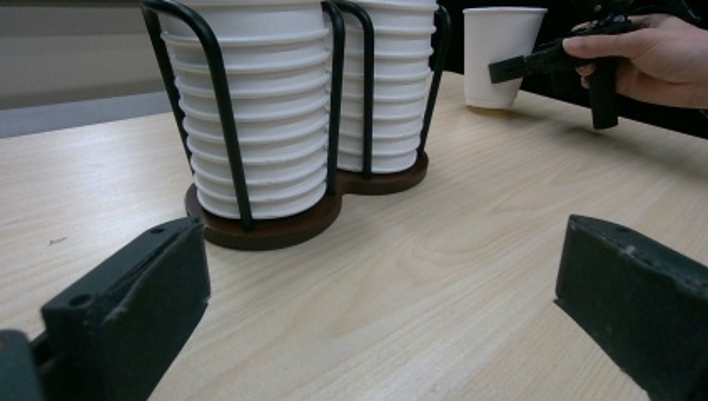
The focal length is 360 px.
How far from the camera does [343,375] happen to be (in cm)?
15.1

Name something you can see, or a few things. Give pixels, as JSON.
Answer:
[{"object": "black wire holder", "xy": [268, 226]}]

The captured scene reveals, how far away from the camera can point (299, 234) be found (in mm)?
217

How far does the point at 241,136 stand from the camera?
0.185 metres

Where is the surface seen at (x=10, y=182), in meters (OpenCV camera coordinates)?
(-0.253, -0.013, 0.265)

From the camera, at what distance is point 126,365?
60mm

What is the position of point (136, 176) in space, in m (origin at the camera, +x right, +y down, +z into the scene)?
(-0.171, -0.019, 0.282)

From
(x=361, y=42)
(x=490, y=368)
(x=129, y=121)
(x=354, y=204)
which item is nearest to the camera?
(x=490, y=368)

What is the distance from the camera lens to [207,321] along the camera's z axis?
17.0 cm

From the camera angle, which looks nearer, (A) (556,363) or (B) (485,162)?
(A) (556,363)

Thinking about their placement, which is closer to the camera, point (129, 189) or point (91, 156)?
point (129, 189)

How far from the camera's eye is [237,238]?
20.9 cm

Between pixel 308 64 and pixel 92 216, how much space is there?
17.5 cm

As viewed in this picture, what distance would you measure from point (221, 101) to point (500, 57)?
0.358 m

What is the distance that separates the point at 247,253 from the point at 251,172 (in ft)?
0.161

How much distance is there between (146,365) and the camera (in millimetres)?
66

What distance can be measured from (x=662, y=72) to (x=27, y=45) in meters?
1.604

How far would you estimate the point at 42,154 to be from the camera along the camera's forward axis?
305 mm
